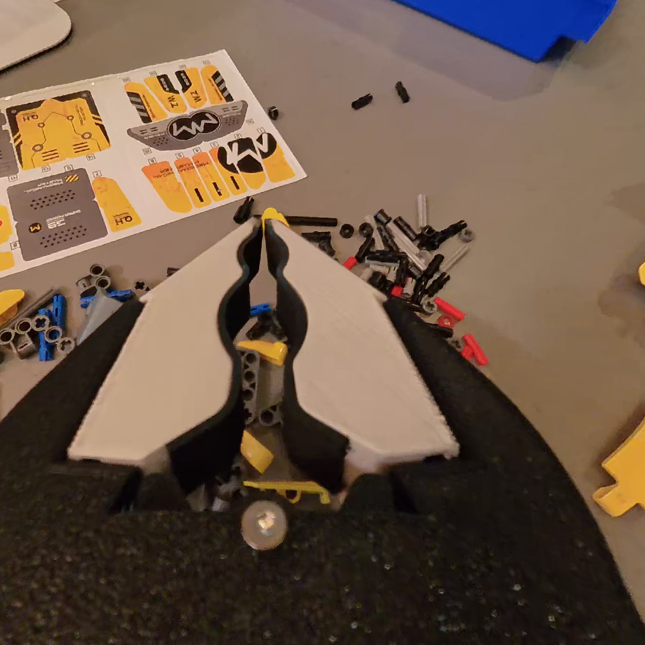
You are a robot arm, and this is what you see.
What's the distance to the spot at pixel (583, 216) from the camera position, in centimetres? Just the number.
26.4
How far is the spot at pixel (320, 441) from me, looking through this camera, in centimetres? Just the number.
7.3
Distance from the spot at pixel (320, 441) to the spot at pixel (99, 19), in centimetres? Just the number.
34.2
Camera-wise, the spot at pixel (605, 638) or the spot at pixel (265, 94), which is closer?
spot at pixel (605, 638)
